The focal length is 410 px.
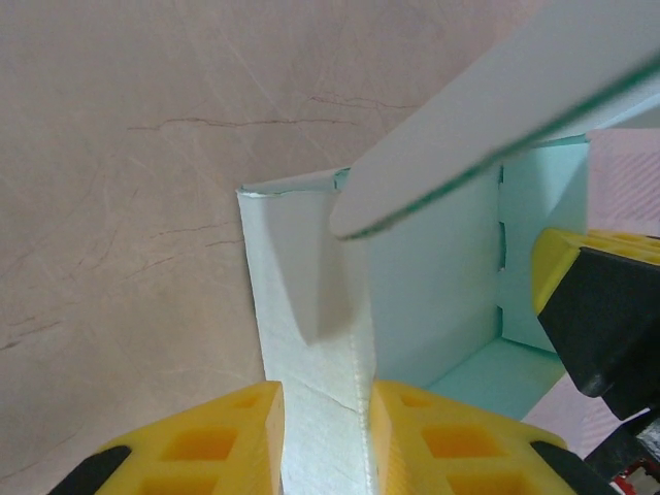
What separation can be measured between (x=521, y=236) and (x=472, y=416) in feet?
0.477

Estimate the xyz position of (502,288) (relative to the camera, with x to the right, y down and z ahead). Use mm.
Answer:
(92, 20, 207)

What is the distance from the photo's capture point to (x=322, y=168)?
0.426ft

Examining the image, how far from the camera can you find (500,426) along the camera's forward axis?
0.068m

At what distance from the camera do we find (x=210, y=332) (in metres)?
0.111

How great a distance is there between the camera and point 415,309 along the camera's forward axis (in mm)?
170

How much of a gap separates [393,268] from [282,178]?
0.208ft

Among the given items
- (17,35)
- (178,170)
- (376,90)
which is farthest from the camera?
(376,90)

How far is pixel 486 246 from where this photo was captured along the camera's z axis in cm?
19.8

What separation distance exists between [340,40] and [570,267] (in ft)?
0.401

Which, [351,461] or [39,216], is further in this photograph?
[351,461]

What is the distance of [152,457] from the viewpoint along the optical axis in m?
0.060

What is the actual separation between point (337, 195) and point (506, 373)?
0.490 feet

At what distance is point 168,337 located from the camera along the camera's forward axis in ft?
0.338

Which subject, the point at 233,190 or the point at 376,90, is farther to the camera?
the point at 376,90

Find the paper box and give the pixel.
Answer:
(309, 309)

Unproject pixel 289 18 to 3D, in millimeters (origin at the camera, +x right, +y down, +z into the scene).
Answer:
(-10, -67, 116)

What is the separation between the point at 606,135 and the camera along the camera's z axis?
31.6 centimetres
